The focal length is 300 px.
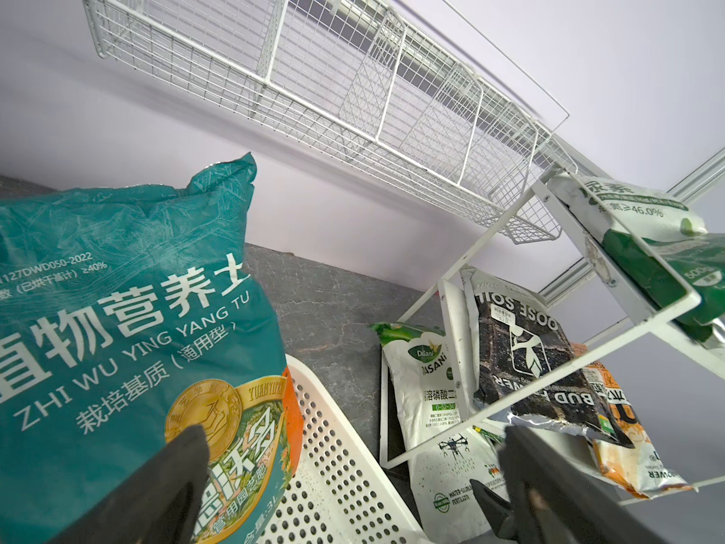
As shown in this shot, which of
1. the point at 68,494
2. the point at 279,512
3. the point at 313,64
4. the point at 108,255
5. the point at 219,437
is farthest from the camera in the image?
the point at 313,64

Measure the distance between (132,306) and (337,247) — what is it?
439mm

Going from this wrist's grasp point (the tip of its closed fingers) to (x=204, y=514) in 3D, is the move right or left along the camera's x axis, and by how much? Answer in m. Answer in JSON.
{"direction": "left", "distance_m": 0.091}

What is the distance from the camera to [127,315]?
18.1 cm

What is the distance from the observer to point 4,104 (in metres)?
0.344

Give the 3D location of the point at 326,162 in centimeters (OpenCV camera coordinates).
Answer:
(-6.0, -16.7, 49.1)

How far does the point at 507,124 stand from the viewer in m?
0.473

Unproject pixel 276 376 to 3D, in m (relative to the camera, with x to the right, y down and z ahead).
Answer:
(-0.068, 0.077, 0.240)

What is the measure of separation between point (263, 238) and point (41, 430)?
424 mm

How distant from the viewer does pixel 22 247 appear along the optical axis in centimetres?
15.3

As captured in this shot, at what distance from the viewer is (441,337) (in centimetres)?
53.2

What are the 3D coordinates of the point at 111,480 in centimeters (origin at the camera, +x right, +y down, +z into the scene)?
(-13.2, 10.2, 15.6)

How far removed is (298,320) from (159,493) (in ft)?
1.392

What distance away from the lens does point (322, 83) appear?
41.0 cm

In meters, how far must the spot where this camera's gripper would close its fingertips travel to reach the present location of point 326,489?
0.304

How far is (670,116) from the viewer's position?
1.789ft

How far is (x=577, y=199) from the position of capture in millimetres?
317

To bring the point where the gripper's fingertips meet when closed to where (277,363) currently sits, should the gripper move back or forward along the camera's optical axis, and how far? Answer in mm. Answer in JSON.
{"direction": "forward", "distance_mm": 148}

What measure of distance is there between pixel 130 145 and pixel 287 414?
40.4 cm

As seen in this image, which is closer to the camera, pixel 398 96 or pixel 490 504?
pixel 490 504

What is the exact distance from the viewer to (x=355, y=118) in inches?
17.73

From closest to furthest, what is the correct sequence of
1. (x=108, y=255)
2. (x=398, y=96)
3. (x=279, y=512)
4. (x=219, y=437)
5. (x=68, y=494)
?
(x=68, y=494), (x=108, y=255), (x=219, y=437), (x=279, y=512), (x=398, y=96)

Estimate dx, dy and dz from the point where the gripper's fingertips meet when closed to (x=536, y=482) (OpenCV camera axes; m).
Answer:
(0.047, 0.000, -0.017)

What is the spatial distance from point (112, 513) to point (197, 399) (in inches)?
5.81

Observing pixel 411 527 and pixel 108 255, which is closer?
pixel 108 255

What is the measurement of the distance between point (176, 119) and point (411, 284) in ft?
1.778
